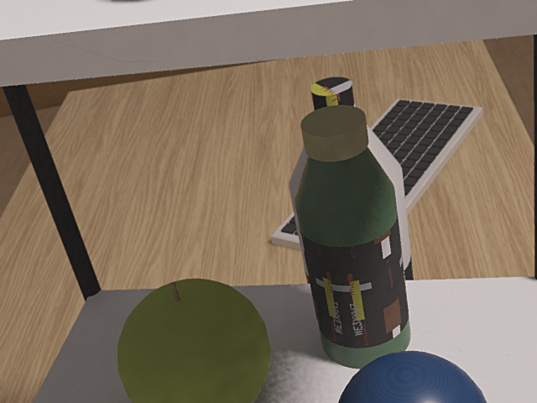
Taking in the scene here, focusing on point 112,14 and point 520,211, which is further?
point 520,211

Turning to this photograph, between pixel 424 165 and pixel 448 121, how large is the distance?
0.385 ft

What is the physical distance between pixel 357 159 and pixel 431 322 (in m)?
0.122

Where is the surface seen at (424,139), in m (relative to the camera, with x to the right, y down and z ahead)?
(0.206, -0.082, 1.088)

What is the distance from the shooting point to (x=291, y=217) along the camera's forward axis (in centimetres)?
99.5

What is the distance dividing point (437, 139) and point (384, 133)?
7.5 centimetres

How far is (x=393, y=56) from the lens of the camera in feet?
4.477

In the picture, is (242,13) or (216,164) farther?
(216,164)

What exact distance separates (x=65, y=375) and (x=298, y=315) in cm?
13.7

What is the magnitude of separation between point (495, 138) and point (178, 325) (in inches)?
31.62

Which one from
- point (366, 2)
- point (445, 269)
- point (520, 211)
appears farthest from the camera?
point (520, 211)

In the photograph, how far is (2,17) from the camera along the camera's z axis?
0.729 ft

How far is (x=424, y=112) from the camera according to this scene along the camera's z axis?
115.1 cm

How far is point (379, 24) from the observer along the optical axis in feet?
0.615

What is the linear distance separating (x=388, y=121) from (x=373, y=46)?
970 mm

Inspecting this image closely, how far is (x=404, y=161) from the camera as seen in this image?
1.051 metres

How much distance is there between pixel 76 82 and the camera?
12.343 ft

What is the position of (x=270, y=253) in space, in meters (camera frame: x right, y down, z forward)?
(0.002, 0.061, 0.966)

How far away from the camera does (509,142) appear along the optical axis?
107.7 cm

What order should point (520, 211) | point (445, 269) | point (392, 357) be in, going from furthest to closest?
point (520, 211) > point (445, 269) > point (392, 357)

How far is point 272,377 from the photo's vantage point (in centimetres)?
43.4

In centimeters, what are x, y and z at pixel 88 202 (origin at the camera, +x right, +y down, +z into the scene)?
(-25.0, 0.2, 114.0)
